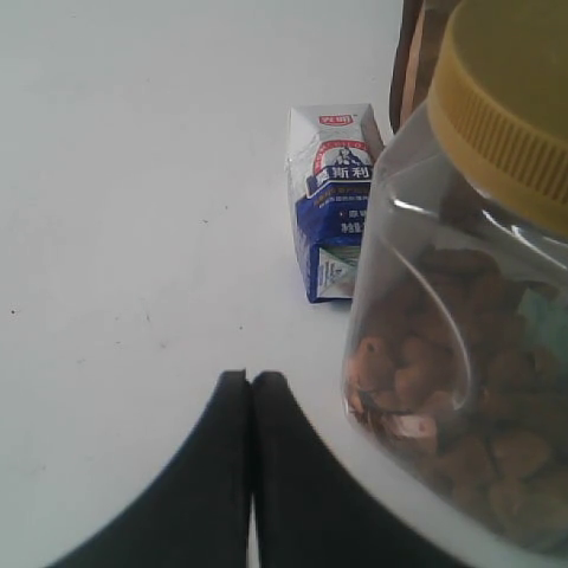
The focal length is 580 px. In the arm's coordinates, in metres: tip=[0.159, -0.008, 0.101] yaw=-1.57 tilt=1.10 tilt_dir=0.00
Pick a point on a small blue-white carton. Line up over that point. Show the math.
Small blue-white carton: at (333, 201)
Where the gripper would land: (249, 565)
Offset right in the picture ≈ 0.037 m
Offset up in the picture ≈ 0.131 m
Picture right, in the arm's axes = (cos(yaw), sin(yaw)) = (cos(-1.57), sin(-1.57)) = (0.001, -1.000)
Picture up, in the arm's axes = (-sin(yaw), cos(yaw)) = (1.000, 0.001)
Move = offset right × picture right + offset up × picture up = 0.037 × (0.001, -1.000) + 0.131 × (1.000, 0.001) = (0.131, -0.037) m
Goal = tip + move = (0.159, -0.008) + (0.131, -0.037) = (0.290, -0.045) m
Length of the move = √(0.131² + (-0.037)²) = 0.136 m
Already lined up (within 0.02 m)? 0.136 ≥ 0.02, so no
